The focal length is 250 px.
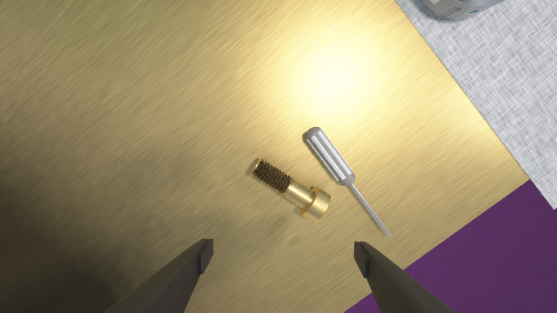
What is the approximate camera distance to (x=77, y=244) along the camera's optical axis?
0.26 meters

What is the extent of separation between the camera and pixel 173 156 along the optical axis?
0.799 feet

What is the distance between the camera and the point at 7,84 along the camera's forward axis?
9.01 inches

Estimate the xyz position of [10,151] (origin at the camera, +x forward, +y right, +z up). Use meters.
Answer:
(0.240, -0.257, 0.005)

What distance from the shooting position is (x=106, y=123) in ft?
0.78

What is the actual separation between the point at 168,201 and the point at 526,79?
36.5 cm

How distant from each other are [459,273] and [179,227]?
129.0 cm

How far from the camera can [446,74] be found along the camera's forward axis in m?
0.23

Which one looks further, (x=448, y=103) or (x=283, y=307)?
(x=283, y=307)

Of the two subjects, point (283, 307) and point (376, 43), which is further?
point (283, 307)

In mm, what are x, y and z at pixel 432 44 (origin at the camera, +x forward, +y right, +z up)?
(229, 142, 103)

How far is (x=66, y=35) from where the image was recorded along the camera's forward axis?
0.730 ft

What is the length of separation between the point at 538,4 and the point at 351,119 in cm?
19.3

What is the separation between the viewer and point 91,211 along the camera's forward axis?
252 millimetres

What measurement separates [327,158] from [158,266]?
209 millimetres

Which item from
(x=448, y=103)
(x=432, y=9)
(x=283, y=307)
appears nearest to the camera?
(x=432, y=9)

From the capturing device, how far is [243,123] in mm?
239
